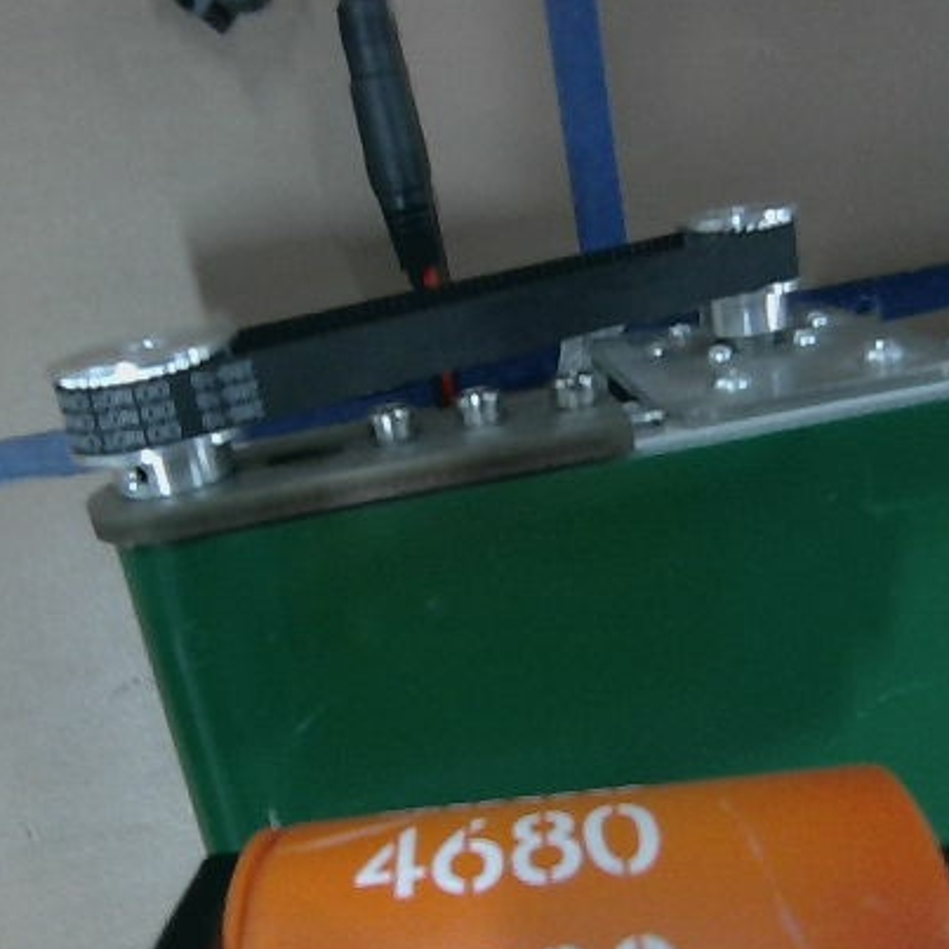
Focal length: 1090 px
Measured left/right from the fingertips, the orange cylinder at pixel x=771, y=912 sits 1.8 centimetres right.
The z-distance from the camera to the orange cylinder is 11.5 centimetres.
